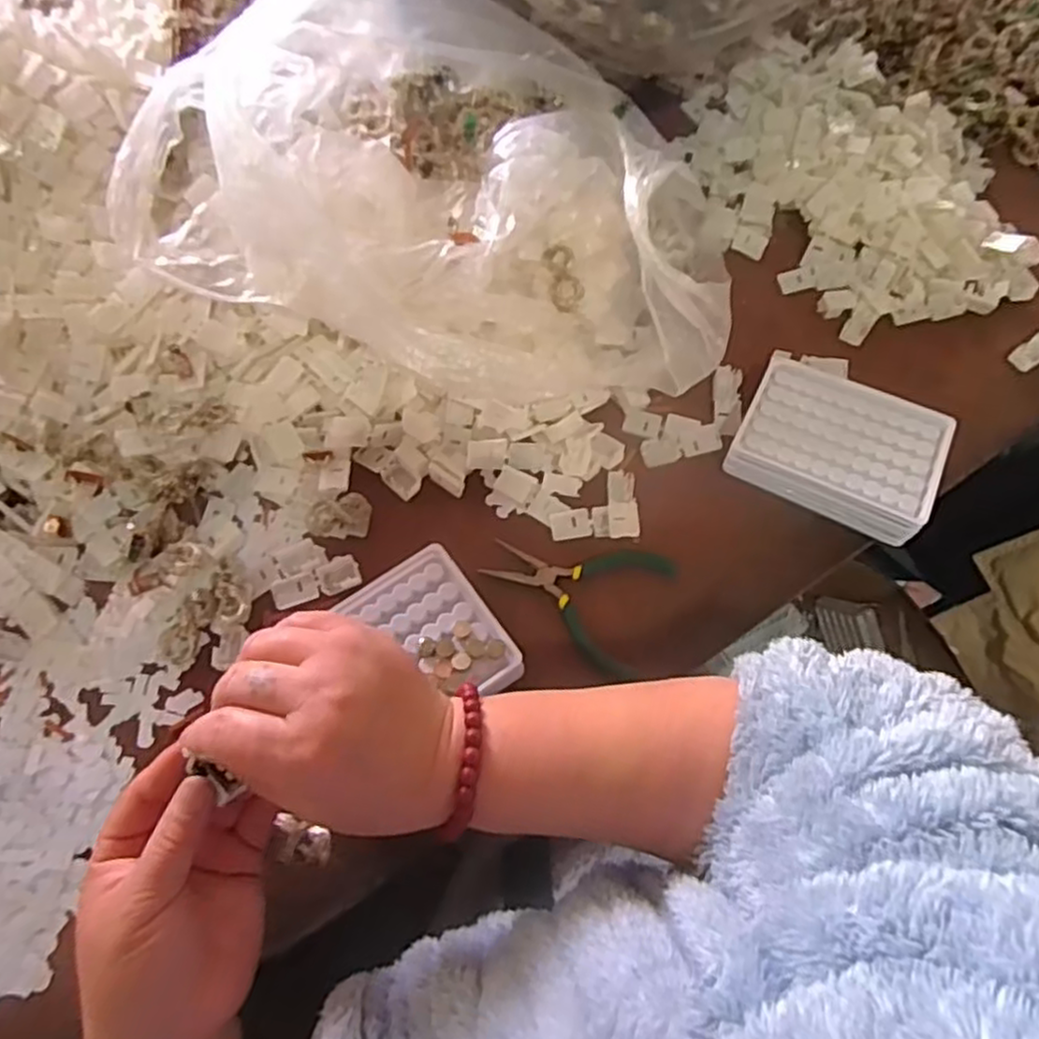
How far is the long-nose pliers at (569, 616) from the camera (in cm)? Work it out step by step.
Edge pixels: (496, 541), (638, 679)
Physical size parallel to the image plane ≈ 13.0 cm
Size in pixels = √((638 − 496)² + (679 − 541)²) = 198 px
Focal length ≈ 720 px
Depth = focal length × physical size / size in pixels = 720 × 13.0 / 198 = 47.3 cm
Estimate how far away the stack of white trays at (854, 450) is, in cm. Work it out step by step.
Edge pixels: (747, 412), (939, 488)
Physical size parallel to the image plane ≈ 14.5 cm
Size in pixels = √((939 − 747)² + (488 − 412)²) = 206 px
Depth = focal length × physical size / size in pixels = 720 × 14.5 / 206 = 50.7 cm
